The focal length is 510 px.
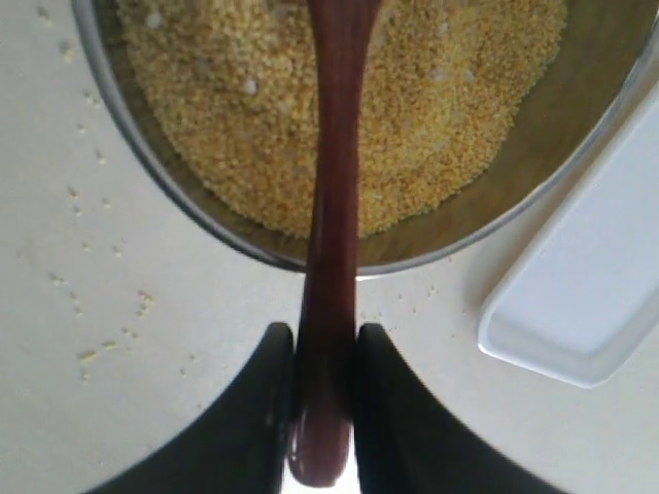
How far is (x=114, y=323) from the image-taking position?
175 mm

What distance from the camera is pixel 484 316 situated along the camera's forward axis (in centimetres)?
26.7

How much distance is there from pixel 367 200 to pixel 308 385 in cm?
5.0

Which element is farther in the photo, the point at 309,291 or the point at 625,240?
the point at 625,240

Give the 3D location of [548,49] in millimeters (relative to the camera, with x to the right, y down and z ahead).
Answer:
(62, -49, 143)

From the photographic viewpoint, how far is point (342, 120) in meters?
0.103

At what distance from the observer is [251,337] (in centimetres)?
20.7

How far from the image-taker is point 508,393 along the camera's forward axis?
1.100 feet

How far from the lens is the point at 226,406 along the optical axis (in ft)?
0.265

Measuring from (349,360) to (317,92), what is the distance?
5.6 cm

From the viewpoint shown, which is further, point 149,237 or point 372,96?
point 149,237

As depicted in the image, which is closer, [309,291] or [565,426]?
[309,291]

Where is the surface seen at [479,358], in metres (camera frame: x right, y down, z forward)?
(0.089, 0.078, 0.298)

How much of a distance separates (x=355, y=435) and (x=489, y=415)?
0.870ft

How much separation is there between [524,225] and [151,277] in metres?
0.177

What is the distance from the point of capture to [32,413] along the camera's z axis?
0.582 ft

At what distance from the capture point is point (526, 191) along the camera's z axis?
14.1cm

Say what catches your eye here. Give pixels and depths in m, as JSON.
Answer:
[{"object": "wooden spoon", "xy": [335, 185], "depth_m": 0.104}, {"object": "millet", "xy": [432, 103], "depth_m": 0.135}, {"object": "steel bowl", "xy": [494, 220], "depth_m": 0.139}]
